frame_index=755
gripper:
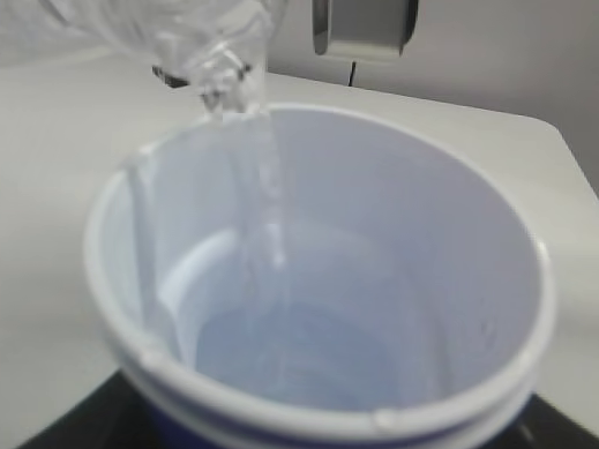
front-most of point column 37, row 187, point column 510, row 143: point column 37, row 187
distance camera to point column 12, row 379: 271 millimetres
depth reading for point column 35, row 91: 530 millimetres
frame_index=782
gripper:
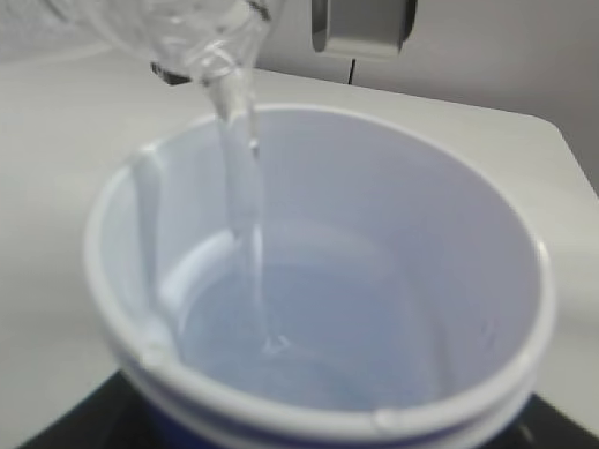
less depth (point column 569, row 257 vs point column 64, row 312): point column 64, row 312
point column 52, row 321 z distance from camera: 303 millimetres
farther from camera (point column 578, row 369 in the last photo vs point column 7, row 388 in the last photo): point column 578, row 369 in the last photo
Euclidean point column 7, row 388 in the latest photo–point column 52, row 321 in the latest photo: 45 millimetres
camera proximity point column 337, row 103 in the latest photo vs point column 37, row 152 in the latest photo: point column 37, row 152 in the latest photo
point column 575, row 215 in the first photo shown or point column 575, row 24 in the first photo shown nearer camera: point column 575, row 215 in the first photo shown
